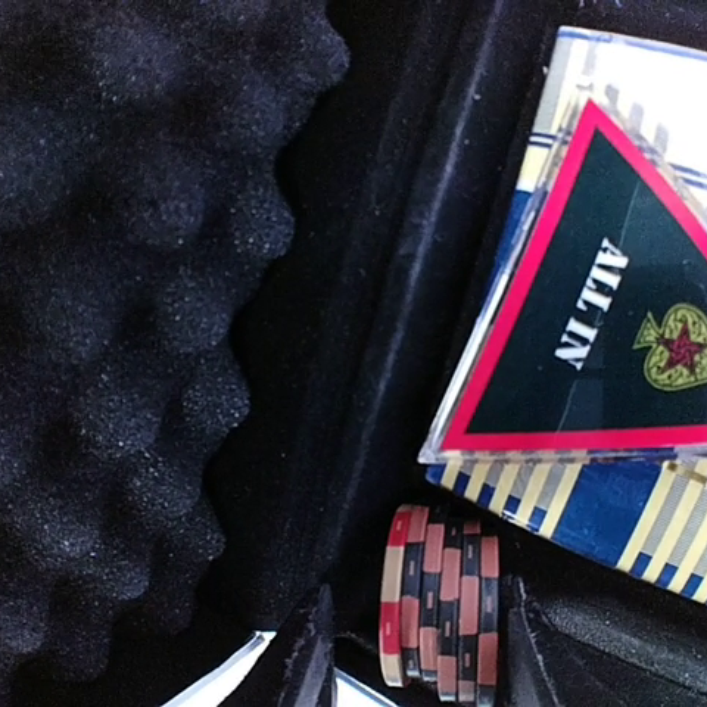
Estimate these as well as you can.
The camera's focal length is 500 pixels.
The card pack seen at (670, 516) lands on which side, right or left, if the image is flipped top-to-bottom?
right
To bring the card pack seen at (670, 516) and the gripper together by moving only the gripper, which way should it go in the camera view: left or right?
right
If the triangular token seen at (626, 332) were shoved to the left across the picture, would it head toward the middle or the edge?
the middle
